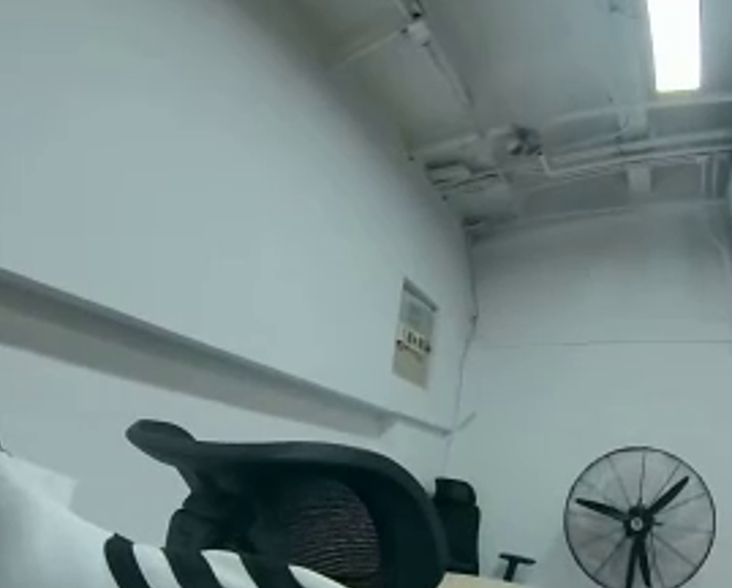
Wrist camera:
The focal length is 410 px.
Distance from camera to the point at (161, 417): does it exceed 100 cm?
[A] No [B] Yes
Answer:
B
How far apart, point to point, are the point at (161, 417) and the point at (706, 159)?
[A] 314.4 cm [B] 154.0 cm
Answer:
A
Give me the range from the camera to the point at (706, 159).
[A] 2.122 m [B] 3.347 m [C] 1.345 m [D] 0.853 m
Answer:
A
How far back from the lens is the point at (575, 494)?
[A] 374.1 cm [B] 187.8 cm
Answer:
B
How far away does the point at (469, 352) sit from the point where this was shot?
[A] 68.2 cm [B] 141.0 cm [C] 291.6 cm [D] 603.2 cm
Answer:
C
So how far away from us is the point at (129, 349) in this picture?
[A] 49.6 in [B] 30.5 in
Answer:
A
